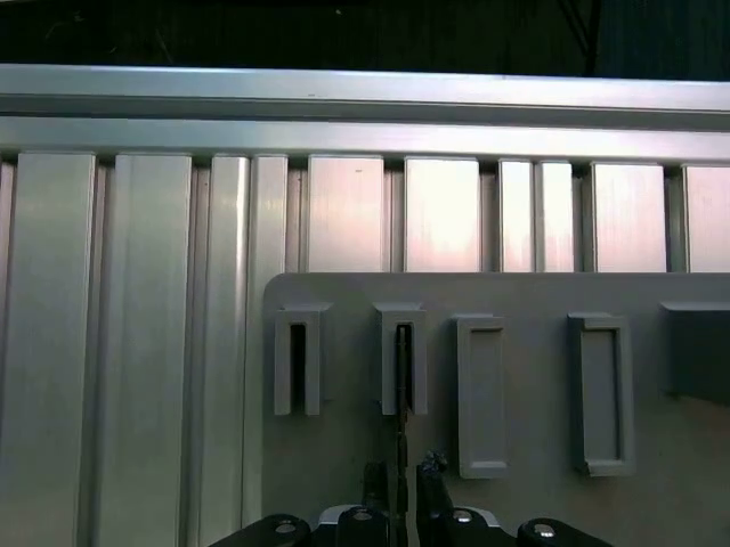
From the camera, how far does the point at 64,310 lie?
0.18 metres

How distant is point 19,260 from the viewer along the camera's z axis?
17.7cm

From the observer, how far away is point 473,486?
17.3 centimetres

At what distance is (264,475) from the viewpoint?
172 millimetres

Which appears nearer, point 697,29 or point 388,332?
point 388,332

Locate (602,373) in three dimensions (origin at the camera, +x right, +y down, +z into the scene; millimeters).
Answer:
(90, 35, 169)

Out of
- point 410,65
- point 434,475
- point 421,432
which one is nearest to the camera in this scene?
point 434,475

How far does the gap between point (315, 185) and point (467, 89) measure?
0.07 m

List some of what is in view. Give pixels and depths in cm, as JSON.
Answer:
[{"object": "ram", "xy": [403, 364], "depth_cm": 15.3}, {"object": "holder plate", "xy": [524, 296], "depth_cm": 17.7}]

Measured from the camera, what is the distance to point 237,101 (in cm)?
18.4

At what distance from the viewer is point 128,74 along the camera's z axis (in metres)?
0.18

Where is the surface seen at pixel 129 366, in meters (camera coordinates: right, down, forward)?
(-0.092, 0.034, 0.176)

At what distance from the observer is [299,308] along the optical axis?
0.17 m

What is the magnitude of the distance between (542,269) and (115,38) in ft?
3.73

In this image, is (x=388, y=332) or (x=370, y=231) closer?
(x=388, y=332)

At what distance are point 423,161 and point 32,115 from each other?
161 mm

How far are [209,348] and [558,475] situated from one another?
0.14 metres

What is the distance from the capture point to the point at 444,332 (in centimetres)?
17.4
